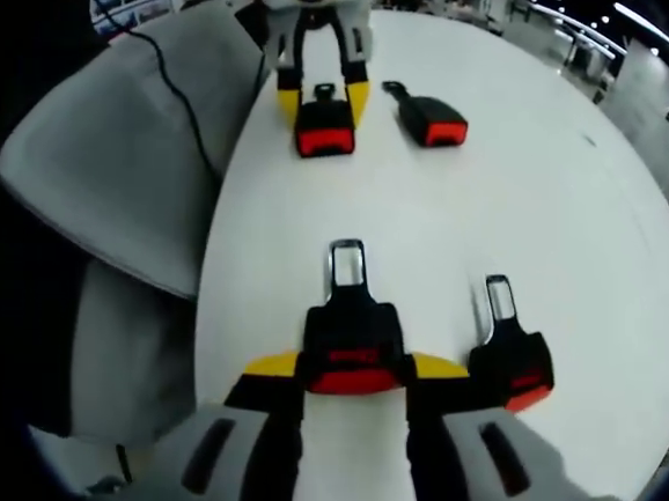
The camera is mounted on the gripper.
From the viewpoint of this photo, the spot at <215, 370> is 126 millimetres away.
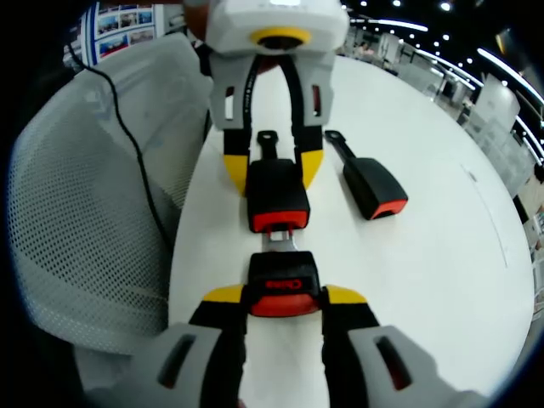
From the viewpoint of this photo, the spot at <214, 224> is 158 millimetres away.
